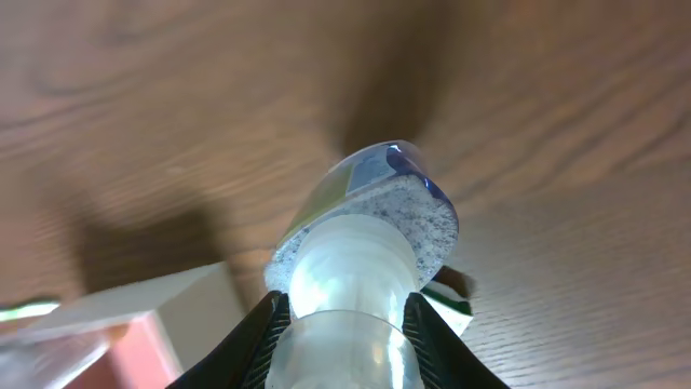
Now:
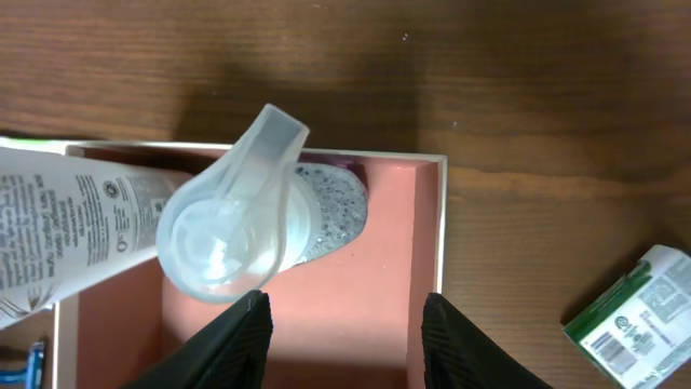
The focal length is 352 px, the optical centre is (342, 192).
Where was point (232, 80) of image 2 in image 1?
[94, 236]
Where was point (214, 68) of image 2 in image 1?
[81, 232]
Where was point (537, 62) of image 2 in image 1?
[268, 154]
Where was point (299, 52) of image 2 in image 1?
[120, 204]
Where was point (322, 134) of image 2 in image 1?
[158, 256]
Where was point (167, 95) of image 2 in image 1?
[66, 258]
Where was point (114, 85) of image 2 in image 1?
[37, 261]
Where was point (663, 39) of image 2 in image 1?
[353, 100]
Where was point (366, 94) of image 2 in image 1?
[171, 219]
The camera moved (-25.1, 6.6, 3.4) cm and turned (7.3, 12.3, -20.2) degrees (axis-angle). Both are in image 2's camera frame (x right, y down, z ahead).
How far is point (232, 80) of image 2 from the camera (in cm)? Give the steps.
Match in image 1: (94, 236)
Lens distortion: small
Without the rotation = (94, 236) rotated by (-7.3, -12.3, 20.2) degrees = (-52, 172)
Parallax in x = -52 - 232 = -284 px
Pixels from centre = -52 - 342 = -394 px
Depth = (focal length * move right - pixels from centre * move ahead) / parallax = (352 * (-25.1) - (-394) * 3.4) / (-284) = (-8835.2 - (-1339.6)) / (-284) = -7495.6 / (-284) = 26.4 cm
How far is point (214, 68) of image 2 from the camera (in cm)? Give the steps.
Match in image 1: (81, 232)
Lens distortion: small
Without the rotation = (81, 232) rotated by (-7.3, -12.3, 20.2) degrees = (-68, 161)
Parallax in x = -68 - 214 = -282 px
Pixels from centre = -68 - 342 = -410 px
Depth = (focal length * move right - pixels from centre * move ahead) / parallax = (352 * (-25.1) - (-410) * 3.4) / (-282) = (-8835.2 - (-1394)) / (-282) = -7441.2 / (-282) = 26.4 cm
